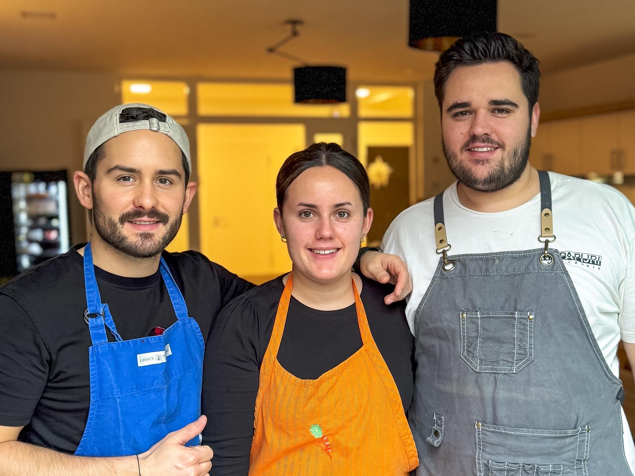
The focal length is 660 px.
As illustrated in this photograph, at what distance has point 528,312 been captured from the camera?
1.49m

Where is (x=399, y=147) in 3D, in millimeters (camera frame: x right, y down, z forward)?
(1213, -1334, 9631)

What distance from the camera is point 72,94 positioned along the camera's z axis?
27.4 ft

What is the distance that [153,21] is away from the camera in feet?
18.3

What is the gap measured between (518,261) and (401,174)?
8210mm

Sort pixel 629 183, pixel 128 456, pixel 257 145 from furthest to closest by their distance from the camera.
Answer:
pixel 257 145
pixel 629 183
pixel 128 456

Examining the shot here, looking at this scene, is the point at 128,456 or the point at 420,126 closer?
the point at 128,456

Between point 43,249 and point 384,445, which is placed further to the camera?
point 43,249

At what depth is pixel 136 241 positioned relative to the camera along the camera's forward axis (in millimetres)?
1516

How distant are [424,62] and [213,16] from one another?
3.13 metres

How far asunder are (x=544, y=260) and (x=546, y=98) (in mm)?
7831

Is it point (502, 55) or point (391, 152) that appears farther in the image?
point (391, 152)

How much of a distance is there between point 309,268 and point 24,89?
25.8ft

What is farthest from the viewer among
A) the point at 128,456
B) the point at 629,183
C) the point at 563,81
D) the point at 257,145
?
the point at 257,145

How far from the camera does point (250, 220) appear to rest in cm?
1033

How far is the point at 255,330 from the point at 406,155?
839 cm

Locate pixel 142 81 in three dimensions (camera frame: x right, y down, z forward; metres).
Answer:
(-2.28, -2.04, 8.66)

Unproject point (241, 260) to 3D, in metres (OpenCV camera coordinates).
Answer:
(-1.19, 0.36, 10.31)

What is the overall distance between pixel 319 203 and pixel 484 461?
695mm

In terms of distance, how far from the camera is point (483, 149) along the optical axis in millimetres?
1563

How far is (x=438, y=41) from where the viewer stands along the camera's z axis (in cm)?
318

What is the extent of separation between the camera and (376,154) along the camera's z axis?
9.57 meters

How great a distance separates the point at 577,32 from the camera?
238 inches
